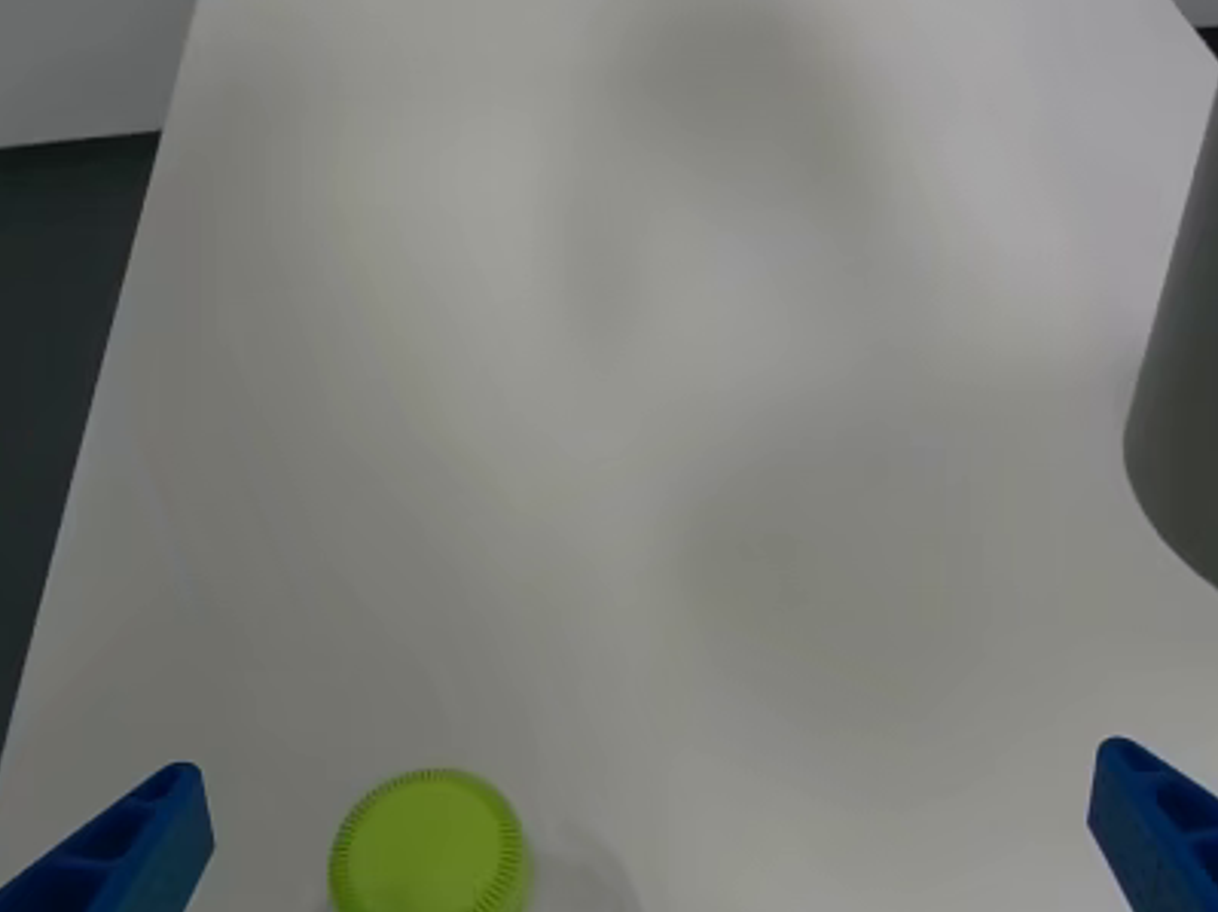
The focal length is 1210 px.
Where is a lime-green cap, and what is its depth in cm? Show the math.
Position in the image: (425, 873)
Edge pixels: (331, 875), (529, 875)
Size in the image = 529 − 331 = 198 px
Physical size ≈ 3.1 cm
Distance = focal length × physical size / size in the image = 1210 × 3.1 / 198 = 18.9 cm
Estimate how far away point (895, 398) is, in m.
0.525
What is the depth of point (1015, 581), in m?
0.462
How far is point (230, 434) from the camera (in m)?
0.510
